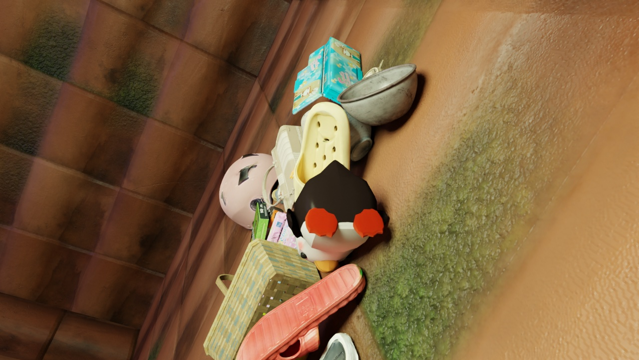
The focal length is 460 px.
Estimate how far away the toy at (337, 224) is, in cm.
76.4
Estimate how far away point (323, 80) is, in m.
1.038
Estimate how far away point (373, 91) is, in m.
0.768
